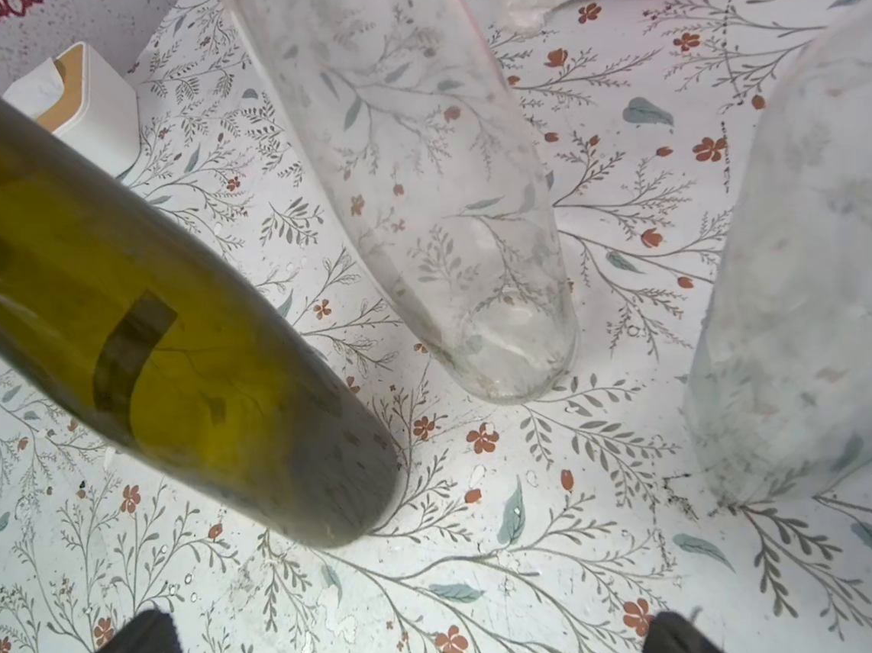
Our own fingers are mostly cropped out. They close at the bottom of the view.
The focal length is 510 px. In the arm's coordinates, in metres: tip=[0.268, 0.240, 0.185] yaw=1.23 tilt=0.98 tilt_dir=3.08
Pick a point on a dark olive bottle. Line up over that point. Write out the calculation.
Dark olive bottle: at (98, 297)
Where the gripper would land: (557, 634)
Gap right in the picture ≈ -0.078 m
Gap up in the picture ≈ 0.074 m
Picture right, in the arm's axes = (cos(yaw), sin(yaw)) = (cos(1.23), sin(1.23)) = (0.334, 0.942)
Picture up, in the arm's axes = (-sin(yaw), cos(yaw)) = (-0.942, 0.334)
Move = gap right · picture right + gap up · picture up = -0.078 · (0.334, 0.942) + 0.074 · (-0.942, 0.334) = (-0.096, -0.049) m
Goal = tip + move = (0.268, 0.240) + (-0.096, -0.049) = (0.172, 0.191) m
Length of the move = √((-0.096)² + (-0.049)²) = 0.108 m
Lined up before the move (within 0.02 m)? 0.108 ≥ 0.02, so no
